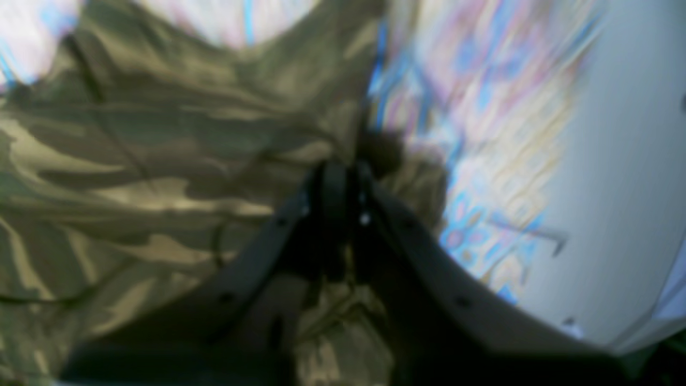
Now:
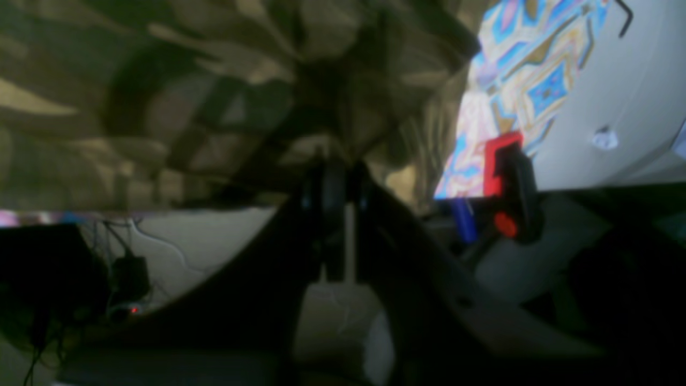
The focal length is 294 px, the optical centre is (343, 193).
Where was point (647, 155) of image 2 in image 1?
[634, 328]
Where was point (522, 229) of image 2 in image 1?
out of view
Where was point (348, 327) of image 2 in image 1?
out of view
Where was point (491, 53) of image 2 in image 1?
hidden
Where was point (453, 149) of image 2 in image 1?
hidden
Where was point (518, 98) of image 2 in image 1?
hidden
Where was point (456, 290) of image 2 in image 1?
on the gripper
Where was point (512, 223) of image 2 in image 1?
out of view
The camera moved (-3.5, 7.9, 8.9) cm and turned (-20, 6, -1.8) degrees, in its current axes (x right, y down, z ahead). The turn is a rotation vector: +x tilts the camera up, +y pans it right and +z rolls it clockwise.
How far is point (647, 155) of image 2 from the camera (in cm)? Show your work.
Same point in image 1: (634, 328)
Lens distortion: small
Without the rotation = (634, 328) rotated by (20, -6, 1.8) degrees = (555, 218)
Parallax in x = 555 − 647 = -92 px
Pixels from centre = 555 − 343 = 212 px
Depth = (focal length × move right − pixels from centre × move ahead) ÷ parallax = (294 × (-3.5) − 212 × 8.9) ÷ (-92) = (-1029 − 1886.8) ÷ (-92) = -2915.8 ÷ (-92) = 31.7 cm
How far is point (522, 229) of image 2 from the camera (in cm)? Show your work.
Same point in image 1: out of view, so can't triangulate
Estimated depth ≈ 23.0 cm
